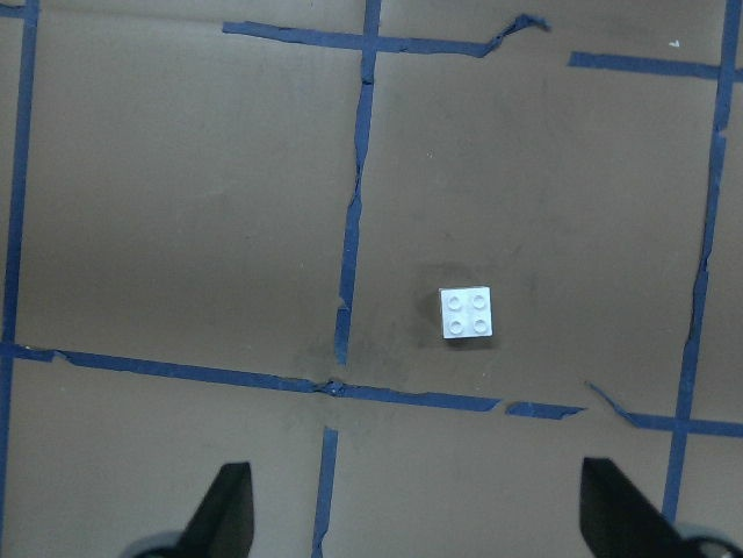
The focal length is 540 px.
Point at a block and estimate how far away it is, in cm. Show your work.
Pixel: (466, 307)
Opposite edges: (464, 287), (467, 336)
Span in pixels = sqrt((467 - 464)^2 + (336 - 287)^2) = 49 px
Actual span: about 3.2 cm
Depth = focal length * actual span / span in pixels = 540 * 3.2 / 49 = 35.3 cm
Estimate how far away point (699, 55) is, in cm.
35.7
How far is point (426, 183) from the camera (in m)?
0.368
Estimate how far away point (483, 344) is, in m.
0.371
